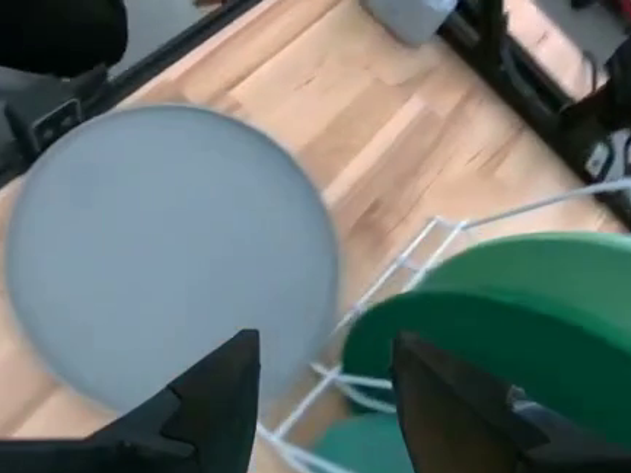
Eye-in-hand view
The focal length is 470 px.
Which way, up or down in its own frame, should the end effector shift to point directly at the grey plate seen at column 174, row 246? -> Down
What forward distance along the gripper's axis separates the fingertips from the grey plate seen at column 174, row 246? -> 0.281 m
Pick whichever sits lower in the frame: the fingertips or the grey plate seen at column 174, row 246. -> The fingertips
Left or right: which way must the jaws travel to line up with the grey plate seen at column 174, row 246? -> Left
